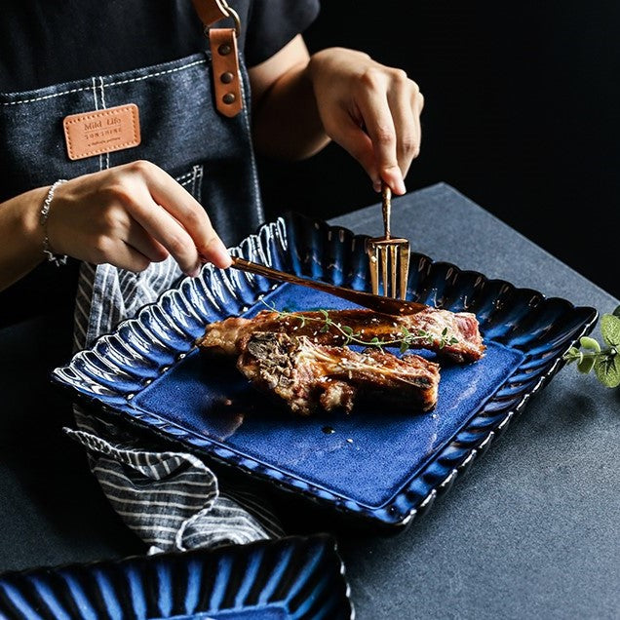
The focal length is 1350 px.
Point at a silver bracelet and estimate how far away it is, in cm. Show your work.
Location: (45, 225)
Edge pixels: (50, 187), (51, 261)
Size in pixels = √((51 - 50)² + (261 - 187)²) = 74 px
Real size ≈ 4.9 cm
Distance = focal length × real size / size in pixels = 1350 × 4.9 / 74 = 89.4 cm
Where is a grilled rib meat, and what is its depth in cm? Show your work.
Location: (359, 323)
Edge pixels: (205, 330), (478, 330)
Size in pixels = 478 - 205 = 273 px
Real size ≈ 17.6 cm
Distance = focal length × real size / size in pixels = 1350 × 17.6 / 273 = 87.0 cm
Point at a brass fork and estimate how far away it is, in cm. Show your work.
Location: (388, 255)
Edge pixels: (383, 182), (392, 296)
Size in pixels = √((392 - 383)² + (296 - 182)²) = 114 px
Real size ≈ 7.7 cm
Distance = focal length × real size / size in pixels = 1350 × 7.7 / 114 = 91.2 cm
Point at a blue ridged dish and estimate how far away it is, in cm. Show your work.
Location: (361, 440)
Edge pixels: (53, 373), (548, 377)
Size in pixels = √((548 - 53)² + (377 - 373)²) = 495 px
Real size ≈ 31.3 cm
Distance = focal length × real size / size in pixels = 1350 × 31.3 / 495 = 85.4 cm
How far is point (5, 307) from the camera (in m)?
1.078
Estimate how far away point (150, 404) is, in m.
0.849
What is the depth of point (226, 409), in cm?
83.6
